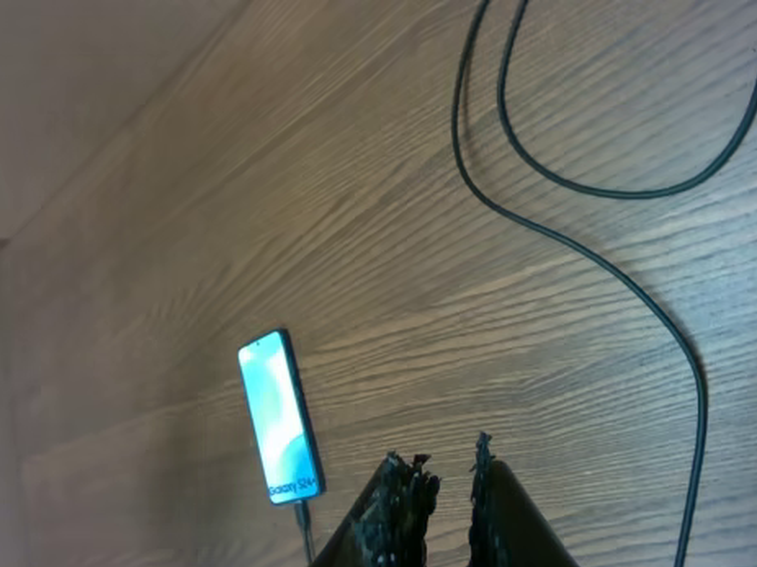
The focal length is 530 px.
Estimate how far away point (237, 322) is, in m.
0.55
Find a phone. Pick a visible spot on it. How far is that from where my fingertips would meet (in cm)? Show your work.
Where the fingertips would meet: pixel (453, 486), depth ≈ 9.5 cm
Phone: pixel (286, 443), depth ≈ 49.8 cm
Forward = object depth - fingertip depth = 49.8 - 9.5 = 40.3 cm
Right of the fingertips ≈ -15.8 cm
Down from the fingertips ≈ 10.8 cm
Straight-line distance = √(forward² + right² + down²) = √(40.3² + (-15.8)² + 10.8²) = 44.6 cm
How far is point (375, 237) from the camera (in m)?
0.45
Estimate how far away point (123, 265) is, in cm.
69.1
